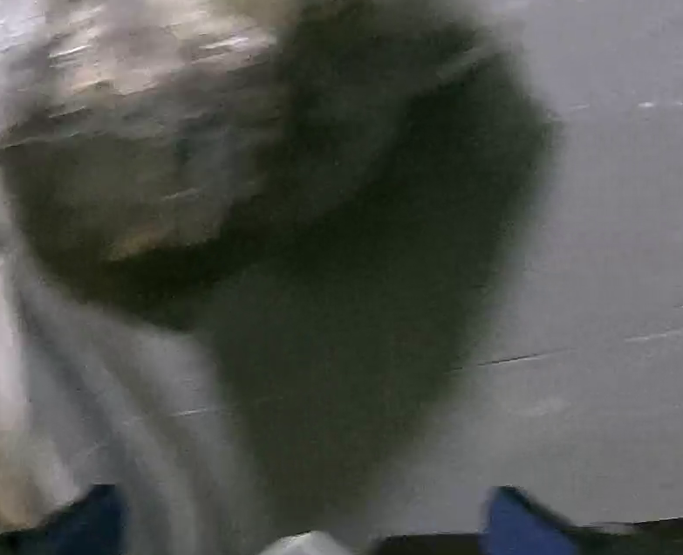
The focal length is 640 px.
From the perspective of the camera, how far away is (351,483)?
1.643 ft

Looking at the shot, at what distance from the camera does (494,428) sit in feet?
1.378

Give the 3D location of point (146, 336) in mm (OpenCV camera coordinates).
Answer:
(-167, 49, 535)

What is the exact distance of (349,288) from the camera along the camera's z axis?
0.427m

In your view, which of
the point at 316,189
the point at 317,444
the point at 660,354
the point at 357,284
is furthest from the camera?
the point at 317,444

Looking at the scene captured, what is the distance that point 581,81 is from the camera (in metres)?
0.311

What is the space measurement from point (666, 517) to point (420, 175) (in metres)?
0.283

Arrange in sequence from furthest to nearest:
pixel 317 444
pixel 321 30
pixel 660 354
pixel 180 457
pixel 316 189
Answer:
1. pixel 180 457
2. pixel 317 444
3. pixel 660 354
4. pixel 316 189
5. pixel 321 30

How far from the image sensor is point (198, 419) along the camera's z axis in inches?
21.70

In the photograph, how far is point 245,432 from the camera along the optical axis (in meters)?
0.530

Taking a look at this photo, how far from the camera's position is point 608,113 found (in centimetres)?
31.1

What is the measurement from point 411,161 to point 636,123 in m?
0.131

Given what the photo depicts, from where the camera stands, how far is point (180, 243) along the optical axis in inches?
11.10

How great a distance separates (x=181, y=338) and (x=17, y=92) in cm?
30.2

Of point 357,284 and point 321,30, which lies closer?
point 321,30

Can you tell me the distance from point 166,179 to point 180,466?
1.319 feet

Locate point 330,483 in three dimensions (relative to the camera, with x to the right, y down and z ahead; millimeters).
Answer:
(-8, 169, 512)

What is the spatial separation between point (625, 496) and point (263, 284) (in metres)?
0.294

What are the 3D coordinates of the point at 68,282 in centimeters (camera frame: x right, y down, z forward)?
(-13.5, 0.1, 30.0)

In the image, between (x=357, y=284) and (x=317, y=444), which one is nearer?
(x=357, y=284)

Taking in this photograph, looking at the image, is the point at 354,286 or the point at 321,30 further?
the point at 354,286

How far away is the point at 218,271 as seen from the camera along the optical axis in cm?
31.5

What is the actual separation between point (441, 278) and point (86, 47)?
243 millimetres
